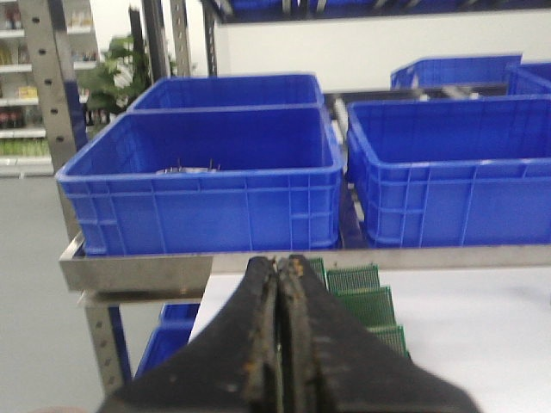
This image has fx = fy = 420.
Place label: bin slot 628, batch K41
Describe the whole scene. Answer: Blue plastic bins sit on a metal rack behind a white work surface, where several green rectangular pieces lie. A dark, blurry gripper rises from the bottom of the view. Shelves and some green leaves can be seen in the background on the left.
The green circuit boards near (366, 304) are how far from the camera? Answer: ~44.6 cm
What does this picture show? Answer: It shows a dark gripper reaching over a white work surface with green panels on it, in front of a metal rack holding blue plastic bins.
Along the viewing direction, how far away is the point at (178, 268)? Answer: ~65.8 cm
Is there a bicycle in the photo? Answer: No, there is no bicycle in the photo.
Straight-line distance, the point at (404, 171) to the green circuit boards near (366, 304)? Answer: ~21.7 cm
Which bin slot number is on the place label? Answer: The bin slot number is 628.
